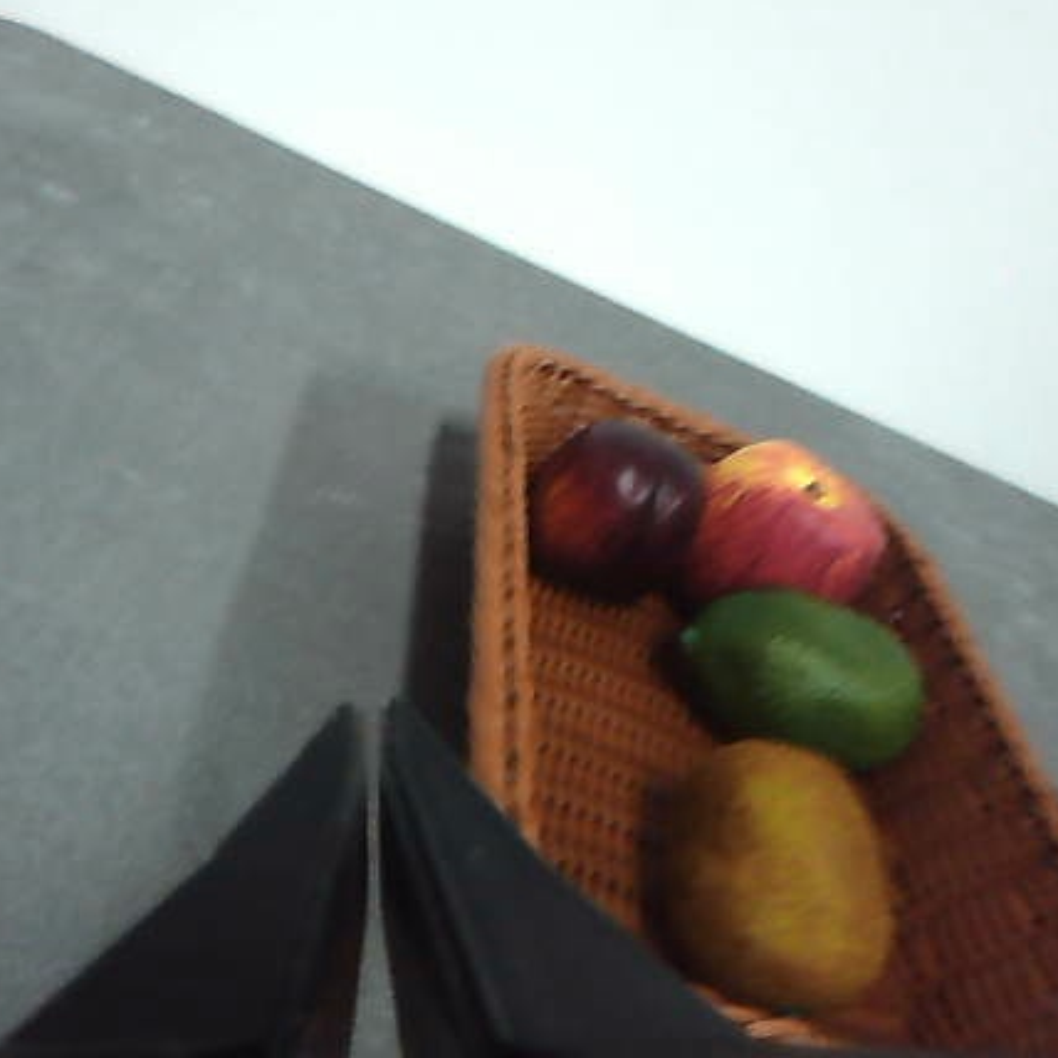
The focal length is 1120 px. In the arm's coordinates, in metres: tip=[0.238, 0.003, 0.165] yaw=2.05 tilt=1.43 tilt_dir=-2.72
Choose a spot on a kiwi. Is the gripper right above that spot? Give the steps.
Kiwi: pixel (777, 871)
Spot straight below the gripper: below the picture
Offset right in the picture ≈ 0.142 m
Offset up in the picture ≈ 0.101 m
Picture right, in the arm's axes = (cos(yaw), sin(yaw)) = (cos(2.05), sin(2.05)) = (-0.461, 0.887)
Picture up, in the arm's axes = (-sin(yaw), cos(yaw)) = (-0.887, -0.461)
Move = offset right * picture right + offset up * picture up = 0.142 * (-0.461, 0.887) + 0.101 * (-0.887, -0.461) = (-0.155, 0.079) m
New position = tip + move = (0.238, 0.003) + (-0.155, 0.079) = (0.083, 0.082) m
Distance to move = sqrt((-0.155)^2 + 0.079^2) = 0.174 m
Lined up (within 0.02 m)? 0.174 >= 0.02, so no
